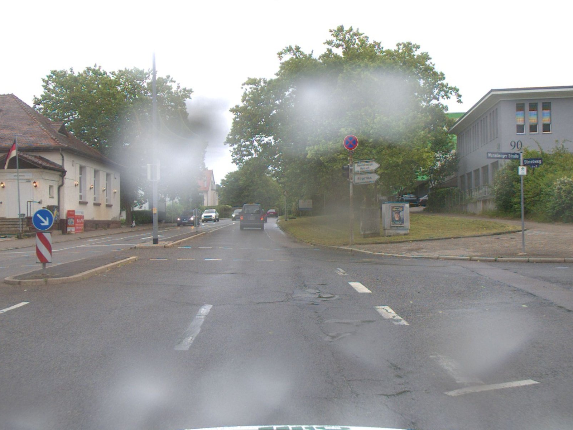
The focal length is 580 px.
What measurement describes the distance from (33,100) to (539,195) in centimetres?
4080

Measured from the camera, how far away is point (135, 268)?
1410 cm

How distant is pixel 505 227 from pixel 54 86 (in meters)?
39.9

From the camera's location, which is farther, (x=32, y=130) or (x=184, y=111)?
(x=184, y=111)

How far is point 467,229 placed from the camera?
26338mm

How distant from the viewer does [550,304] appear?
9571 millimetres

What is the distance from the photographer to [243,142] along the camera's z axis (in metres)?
46.3

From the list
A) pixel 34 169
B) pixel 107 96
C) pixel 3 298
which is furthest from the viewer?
pixel 107 96

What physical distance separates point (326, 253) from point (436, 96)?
40.6 meters

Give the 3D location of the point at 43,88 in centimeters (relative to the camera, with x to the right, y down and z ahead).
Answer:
(-2241, -1110, 5276)

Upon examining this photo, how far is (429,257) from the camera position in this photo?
1850 cm

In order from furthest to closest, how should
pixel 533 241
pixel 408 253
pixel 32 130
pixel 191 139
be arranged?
1. pixel 191 139
2. pixel 32 130
3. pixel 533 241
4. pixel 408 253

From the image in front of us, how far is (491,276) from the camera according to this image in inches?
523

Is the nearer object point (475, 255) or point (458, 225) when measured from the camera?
point (475, 255)

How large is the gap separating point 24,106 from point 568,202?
122 ft

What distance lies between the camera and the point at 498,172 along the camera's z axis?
3620 cm

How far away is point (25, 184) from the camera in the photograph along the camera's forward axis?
114 feet

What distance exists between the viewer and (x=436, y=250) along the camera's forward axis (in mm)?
20095

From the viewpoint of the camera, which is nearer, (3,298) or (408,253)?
(3,298)

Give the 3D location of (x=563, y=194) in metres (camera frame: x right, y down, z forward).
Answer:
(14.00, -0.98, 29.54)

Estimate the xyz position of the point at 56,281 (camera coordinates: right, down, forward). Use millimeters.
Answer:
(-4573, 1268, 11398)

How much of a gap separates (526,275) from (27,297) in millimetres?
10428

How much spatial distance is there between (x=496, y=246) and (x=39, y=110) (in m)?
43.7
